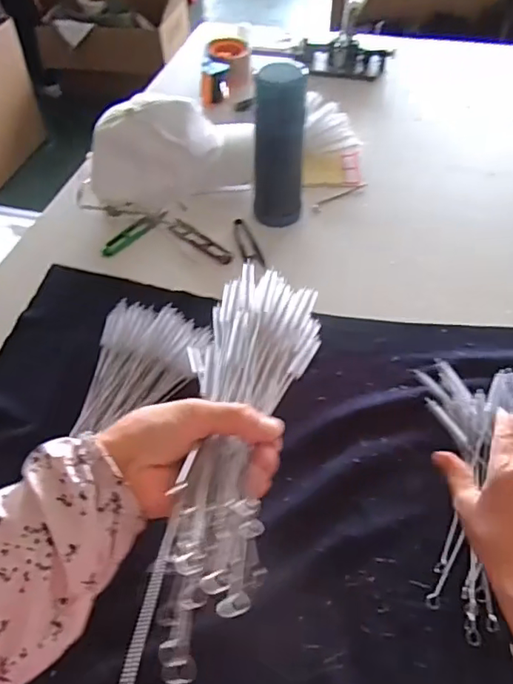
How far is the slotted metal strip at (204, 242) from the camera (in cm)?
75.8
